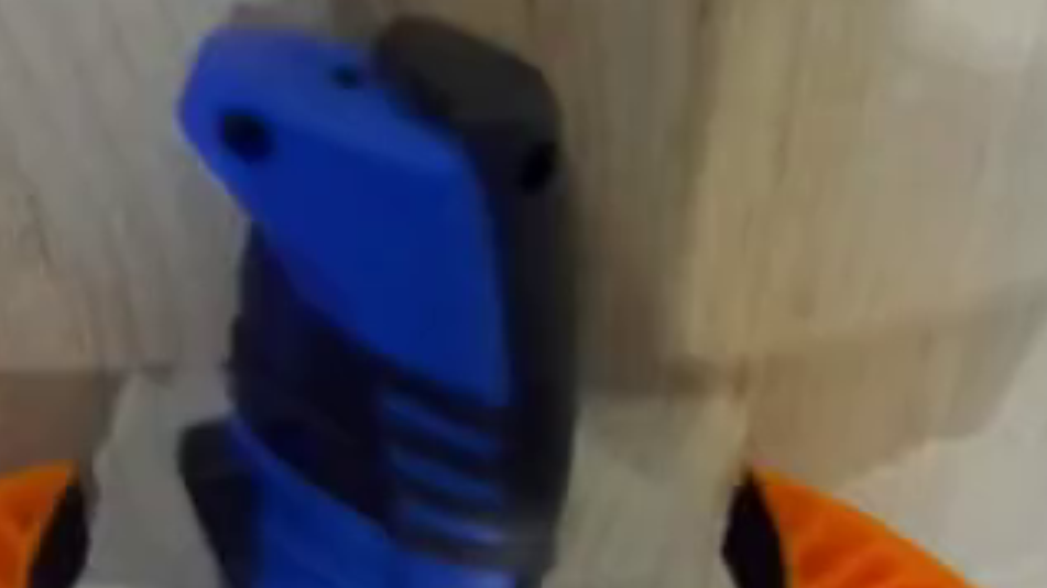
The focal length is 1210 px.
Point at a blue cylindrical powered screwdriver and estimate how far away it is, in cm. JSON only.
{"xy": [374, 477], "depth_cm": 15.8}
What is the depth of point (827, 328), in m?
0.190
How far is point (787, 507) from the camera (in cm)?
15.4
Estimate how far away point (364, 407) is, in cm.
15.2
